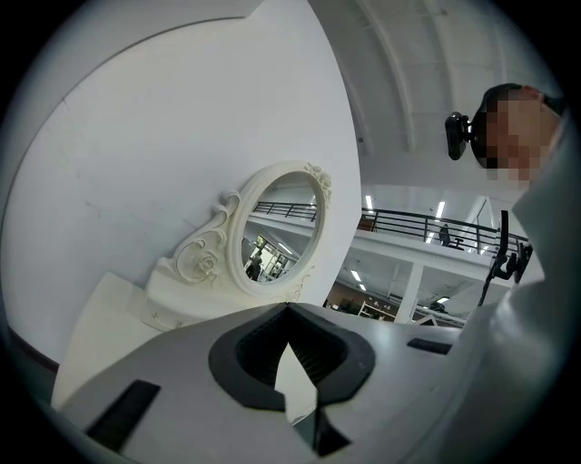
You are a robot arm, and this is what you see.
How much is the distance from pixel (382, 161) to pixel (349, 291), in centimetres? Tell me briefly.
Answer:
The vector from pixel (382, 161) to pixel (349, 291) has a length of 556.7 centimeters.
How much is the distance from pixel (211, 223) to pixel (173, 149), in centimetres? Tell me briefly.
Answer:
The vector from pixel (211, 223) to pixel (173, 149) has a length of 25.6 centimeters.
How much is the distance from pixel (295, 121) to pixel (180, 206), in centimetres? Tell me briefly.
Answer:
The vector from pixel (295, 121) to pixel (180, 206) has a length of 63.2 centimeters.
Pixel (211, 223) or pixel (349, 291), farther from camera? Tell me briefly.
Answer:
From the camera's viewpoint, the farther of pixel (211, 223) and pixel (349, 291) is pixel (349, 291).
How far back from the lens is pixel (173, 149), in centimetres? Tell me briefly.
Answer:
The camera is separated from pixel (173, 149) by 29.2 centimeters.
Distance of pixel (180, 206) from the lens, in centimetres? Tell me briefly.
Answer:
Looking through the camera, pixel (180, 206) is about 34.4 centimeters away.
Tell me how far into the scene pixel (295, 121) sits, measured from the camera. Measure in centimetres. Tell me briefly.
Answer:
In this image, the depth of pixel (295, 121) is roughly 57.1 centimeters.
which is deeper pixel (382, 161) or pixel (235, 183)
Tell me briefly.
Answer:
Of pixel (382, 161) and pixel (235, 183), the more remote from the camera is pixel (382, 161).
